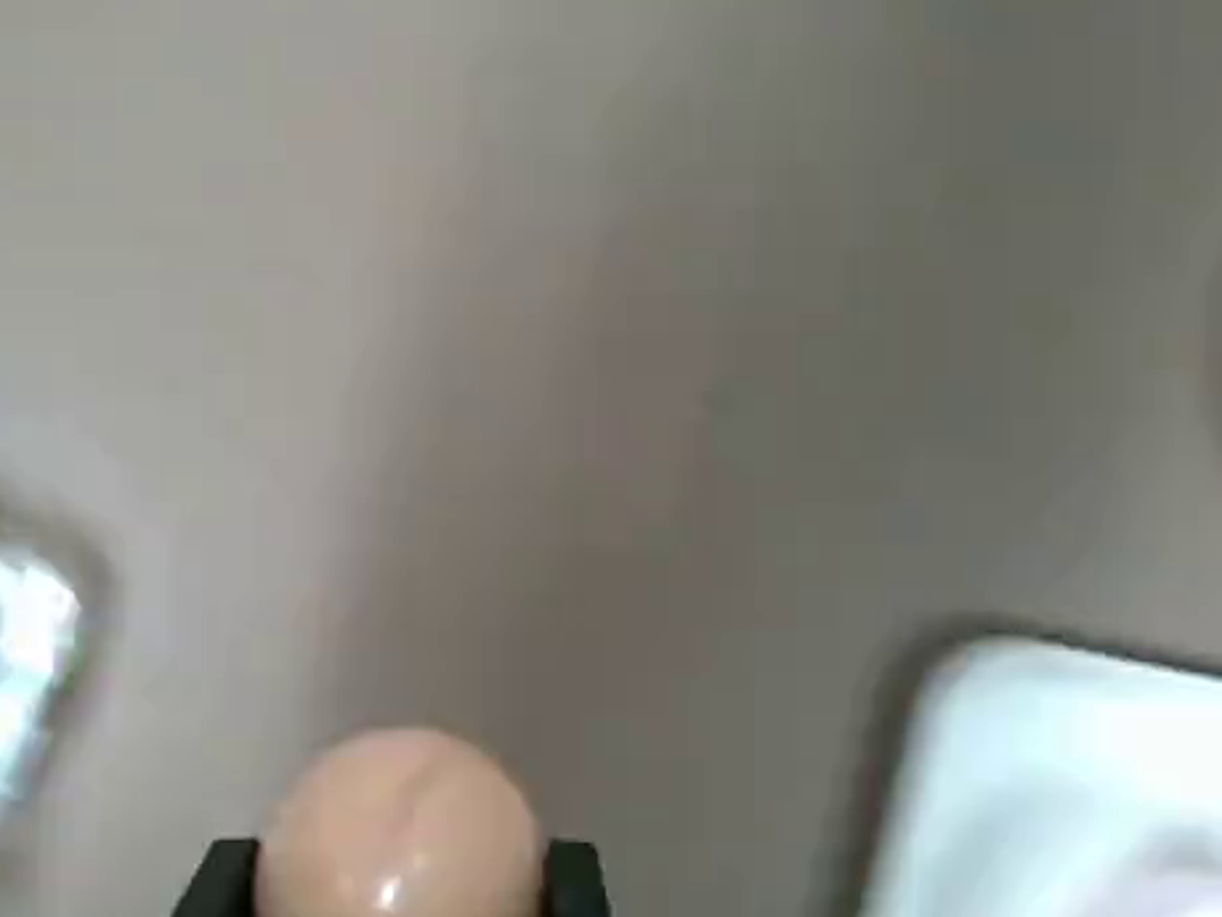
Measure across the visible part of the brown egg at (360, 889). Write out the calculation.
Real size: about 3.8 cm
Edges: (256, 889), (537, 889)
Size in the image = 537 - 256 = 281 px
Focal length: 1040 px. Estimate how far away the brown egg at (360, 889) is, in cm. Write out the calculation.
Distance = focal length * real size / size in the image = 1040 * 3.8 / 281 = 14.1 cm
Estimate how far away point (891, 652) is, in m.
0.35
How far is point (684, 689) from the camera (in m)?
0.35
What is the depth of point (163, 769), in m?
0.34
